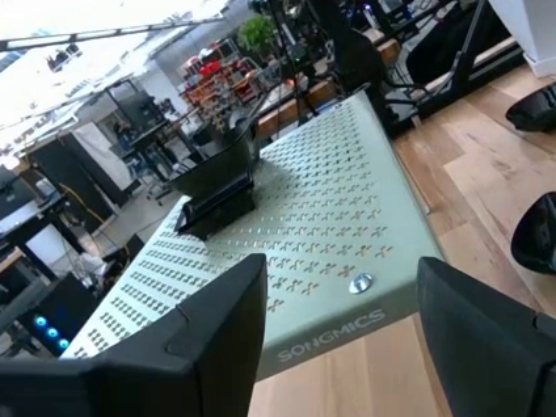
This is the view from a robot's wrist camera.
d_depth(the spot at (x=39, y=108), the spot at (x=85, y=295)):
0.94 meters
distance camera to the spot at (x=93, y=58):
4.50 meters
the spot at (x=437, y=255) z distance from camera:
0.15 meters
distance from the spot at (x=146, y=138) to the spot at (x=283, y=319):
4.21 meters
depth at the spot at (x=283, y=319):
0.17 meters
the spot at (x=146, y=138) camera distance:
4.13 meters
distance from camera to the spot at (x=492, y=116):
0.56 meters
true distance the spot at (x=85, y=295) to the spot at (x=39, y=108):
2.14 meters
